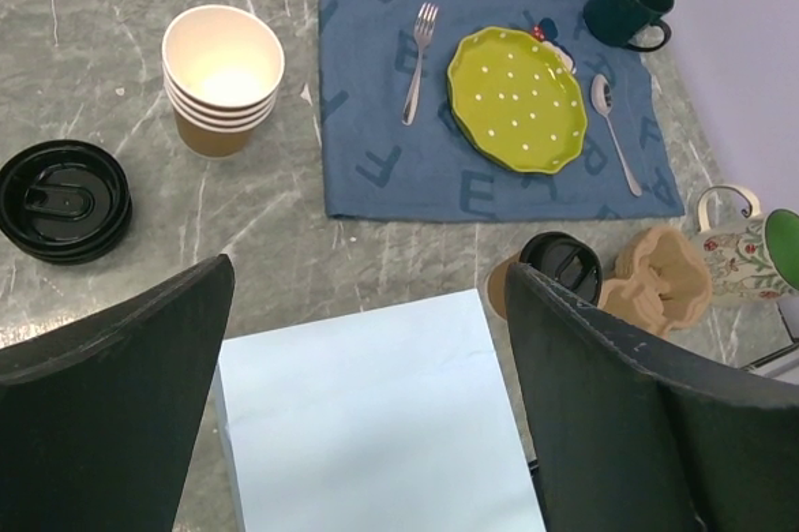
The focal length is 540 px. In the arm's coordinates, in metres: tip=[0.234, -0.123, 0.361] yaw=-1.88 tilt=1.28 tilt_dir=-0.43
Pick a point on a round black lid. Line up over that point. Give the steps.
Round black lid: at (60, 203)
Where the gripper would land: (242, 355)
Offset right in the picture ≈ -0.138 m
Offset up in the picture ≈ 0.109 m
Picture right, in the arm's axes = (cos(yaw), sin(yaw)) = (cos(-1.88), sin(-1.88)) = (-0.304, -0.953)
Picture up, in the arm's axes = (-sin(yaw), cos(yaw)) = (0.953, -0.304)
Move = offset right × picture right + offset up × picture up = -0.138 × (-0.304, -0.953) + 0.109 × (0.953, -0.304) = (0.146, 0.098) m
Target = tip + move = (0.234, -0.123) + (0.146, 0.098) = (0.380, -0.025) m
Length of the move = √(0.146² + 0.098²) = 0.176 m
Lined up to begin with (within 0.02 m)? 0.176 ≥ 0.02, so no
